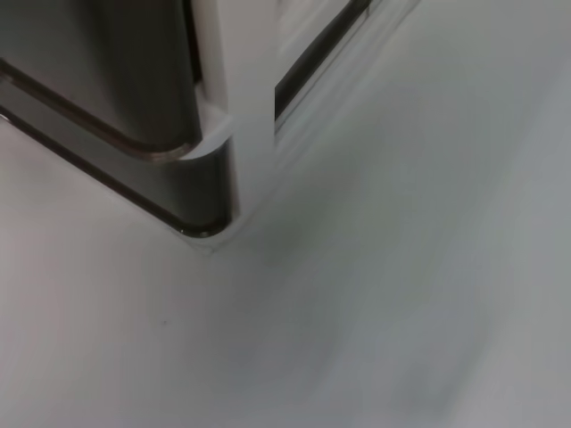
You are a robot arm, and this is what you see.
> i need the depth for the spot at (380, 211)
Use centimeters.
Around 29.4 centimeters
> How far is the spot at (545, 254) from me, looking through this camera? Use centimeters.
Around 29.1 centimeters
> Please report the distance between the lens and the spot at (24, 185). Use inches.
Around 11.2 inches
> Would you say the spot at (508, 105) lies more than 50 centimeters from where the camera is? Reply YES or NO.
NO
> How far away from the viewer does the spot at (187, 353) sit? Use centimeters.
Around 26.6 centimeters
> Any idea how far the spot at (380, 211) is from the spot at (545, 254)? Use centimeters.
Around 8.7 centimeters
